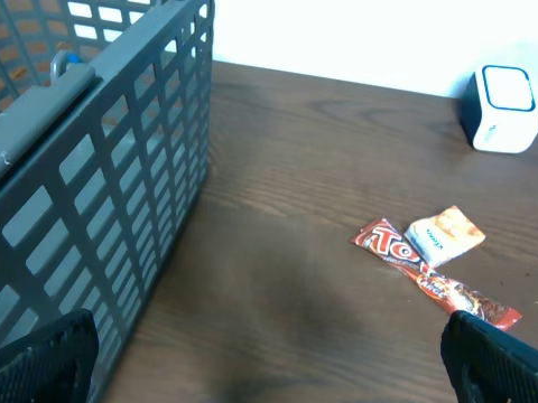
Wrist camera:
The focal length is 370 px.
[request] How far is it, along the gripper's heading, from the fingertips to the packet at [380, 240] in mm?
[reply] Roughly 279 mm
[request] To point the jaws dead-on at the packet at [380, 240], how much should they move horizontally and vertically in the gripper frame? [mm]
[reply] 128 mm to the right, 147 mm down
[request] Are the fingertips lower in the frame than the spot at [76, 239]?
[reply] Yes
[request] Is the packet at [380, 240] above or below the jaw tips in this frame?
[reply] Above
